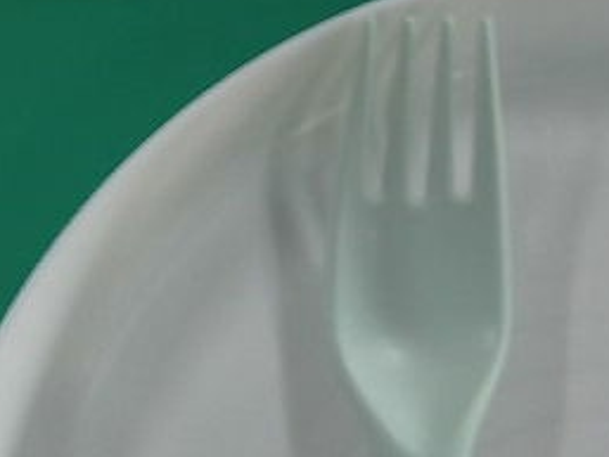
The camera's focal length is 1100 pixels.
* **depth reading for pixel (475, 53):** 155 millimeters.
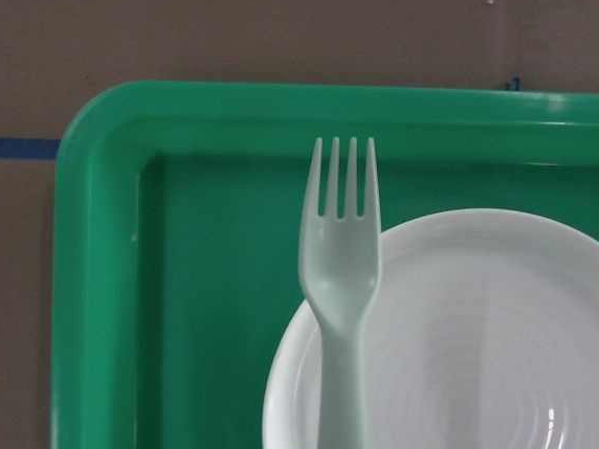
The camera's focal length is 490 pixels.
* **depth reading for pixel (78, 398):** 186 millimeters.
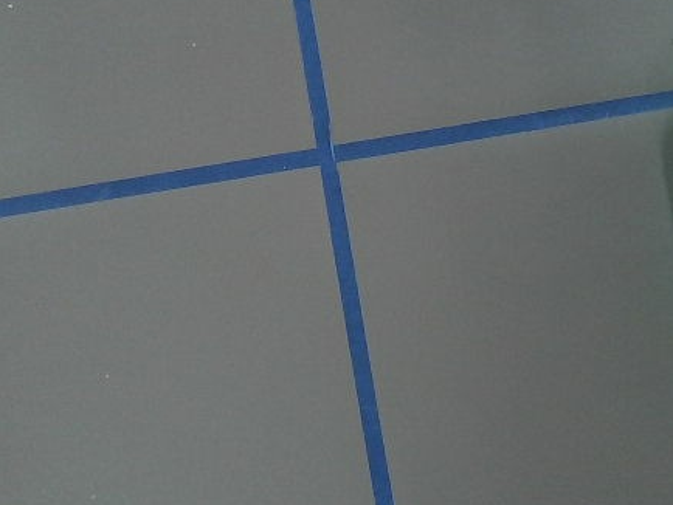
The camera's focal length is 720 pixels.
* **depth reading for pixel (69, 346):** 410 millimeters.
